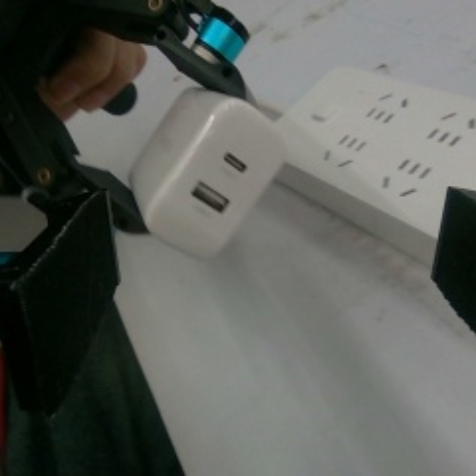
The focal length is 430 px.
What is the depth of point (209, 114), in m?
0.12
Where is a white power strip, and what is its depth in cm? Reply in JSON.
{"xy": [391, 139], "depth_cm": 23.9}
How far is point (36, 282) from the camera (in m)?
0.07
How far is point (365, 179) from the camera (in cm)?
23.0
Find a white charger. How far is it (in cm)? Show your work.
Position in the image: (211, 159)
Opposite edges: (156, 235), (249, 104)
Apparent span = sqrt((249 - 156)^2 + (235 - 104)^2) = 161 px
Real span: about 4.7 cm
Depth = focal length * real span / apparent span = 430 * 4.7 / 161 = 12.6 cm
